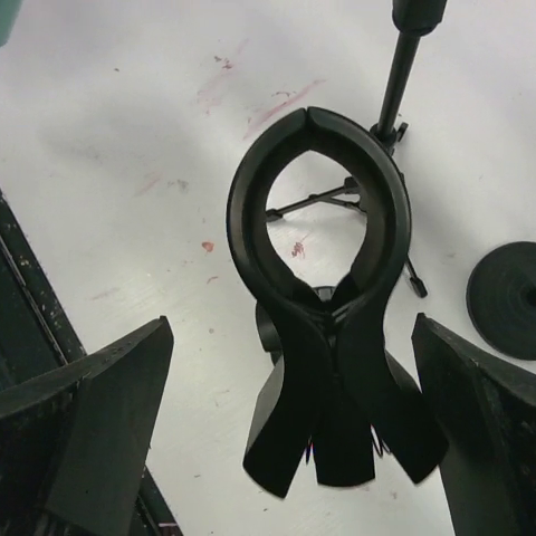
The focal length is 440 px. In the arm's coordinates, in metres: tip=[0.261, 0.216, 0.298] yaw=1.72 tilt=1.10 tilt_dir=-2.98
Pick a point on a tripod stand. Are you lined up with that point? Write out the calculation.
Tripod stand: pixel (417, 17)
Where the gripper would land if lowered straight down: (292, 328)
Offset right in the image ≈ 0.050 m
Offset up in the image ≈ 0.127 m
Image right, in the arm's axes = (cos(yaw), sin(yaw)) = (cos(1.72), sin(1.72)) = (-0.149, 0.989)
Image up, in the arm's axes = (-sin(yaw), cos(yaw)) = (-0.989, -0.149)
Move = offset right × image right + offset up × image up = 0.050 × (-0.149, 0.989) + 0.127 × (-0.989, -0.149) = (-0.133, 0.031) m
New position = tip + move = (0.261, 0.216) + (-0.133, 0.031) = (0.128, 0.247) m
Length of the move = √((-0.133)² + 0.031²) = 0.137 m
Lined up (within 0.02 m)? 0.137 ≥ 0.02, so no
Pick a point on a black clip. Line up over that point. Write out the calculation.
Black clip: pixel (335, 385)
Where the gripper would land if lowered straight down: (292, 328)
Offset right in the image ≈ 0.014 m
Offset up in the image ≈ -0.017 m
Image right, in the arm's axes = (cos(yaw), sin(yaw)) = (cos(1.72), sin(1.72)) = (-0.149, 0.989)
Image up, in the arm's axes = (-sin(yaw), cos(yaw)) = (-0.989, -0.149)
Move = offset right × image right + offset up × image up = 0.014 × (-0.149, 0.989) + (-0.017) × (-0.989, -0.149) = (0.015, 0.016) m
New position = tip + move = (0.261, 0.216) + (0.015, 0.016) = (0.276, 0.232) m
Length of the move = √(0.015² + 0.016²) = 0.022 m
Lined up already (within 0.02 m)? 0.022 ≥ 0.02, so no
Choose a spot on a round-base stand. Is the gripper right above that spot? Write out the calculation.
Round-base stand: pixel (526, 332)
Where the gripper would land if lowered straight down: (292, 328)
Offset right in the image ≈ 0.200 m
Offset up in the image ≈ 0.020 m
Image right, in the arm's axes = (cos(yaw), sin(yaw)) = (cos(1.72), sin(1.72)) = (-0.149, 0.989)
Image up, in the arm's axes = (-sin(yaw), cos(yaw)) = (-0.989, -0.149)
Move = offset right × image right + offset up × image up = 0.200 × (-0.149, 0.989) + 0.020 × (-0.989, -0.149) = (-0.050, 0.195) m
New position = tip + move = (0.261, 0.216) + (-0.050, 0.195) = (0.211, 0.411) m
Length of the move = √((-0.050)² + 0.195²) = 0.201 m
Lined up (within 0.02 m)? 0.201 ≥ 0.02, so no
